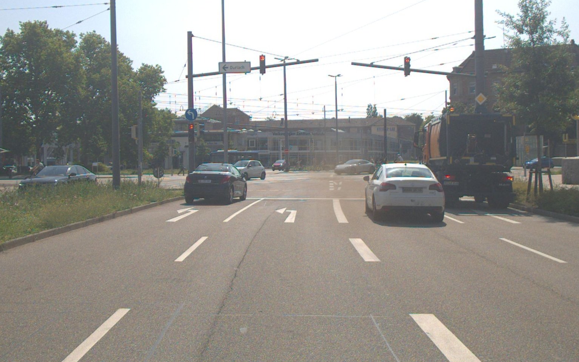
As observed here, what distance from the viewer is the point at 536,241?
39.5 feet

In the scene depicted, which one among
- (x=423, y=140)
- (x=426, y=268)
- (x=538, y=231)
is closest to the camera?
(x=426, y=268)

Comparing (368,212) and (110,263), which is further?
(368,212)

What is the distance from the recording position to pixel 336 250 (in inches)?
419

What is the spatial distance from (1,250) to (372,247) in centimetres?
631

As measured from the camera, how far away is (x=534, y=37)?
2084 centimetres

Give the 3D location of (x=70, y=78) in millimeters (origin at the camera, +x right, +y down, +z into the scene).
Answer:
(-28294, -12601, 77668)

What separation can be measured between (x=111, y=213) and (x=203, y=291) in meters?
9.03

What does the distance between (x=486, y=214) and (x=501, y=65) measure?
674cm

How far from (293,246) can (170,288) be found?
3916 mm

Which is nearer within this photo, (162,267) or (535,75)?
(162,267)

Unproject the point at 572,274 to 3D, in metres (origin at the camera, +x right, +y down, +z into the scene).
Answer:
(3.93, 1.24, 8.63)

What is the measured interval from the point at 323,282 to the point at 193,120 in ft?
70.9

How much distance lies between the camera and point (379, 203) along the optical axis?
620 inches

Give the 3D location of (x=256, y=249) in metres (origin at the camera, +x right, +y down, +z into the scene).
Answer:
(-0.58, 1.14, 10.72)

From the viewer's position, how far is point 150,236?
482 inches

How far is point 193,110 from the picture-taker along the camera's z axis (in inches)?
1123

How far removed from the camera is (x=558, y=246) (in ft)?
37.1

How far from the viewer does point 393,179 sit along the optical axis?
50.9ft

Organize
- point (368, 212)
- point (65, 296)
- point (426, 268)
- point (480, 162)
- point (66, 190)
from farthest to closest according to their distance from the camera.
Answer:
point (480, 162)
point (368, 212)
point (66, 190)
point (426, 268)
point (65, 296)

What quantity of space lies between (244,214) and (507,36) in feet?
36.2

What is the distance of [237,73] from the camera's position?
94.7ft
